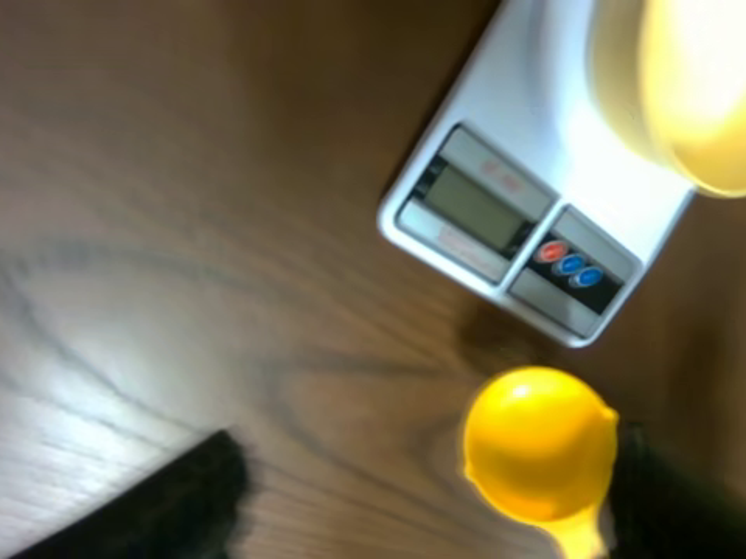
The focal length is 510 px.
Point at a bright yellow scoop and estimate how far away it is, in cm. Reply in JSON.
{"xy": [541, 421], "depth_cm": 21.4}
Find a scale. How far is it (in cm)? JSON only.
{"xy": [527, 207], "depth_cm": 25.2}
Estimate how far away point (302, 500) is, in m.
0.264
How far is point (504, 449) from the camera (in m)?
0.216
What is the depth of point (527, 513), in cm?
21.0
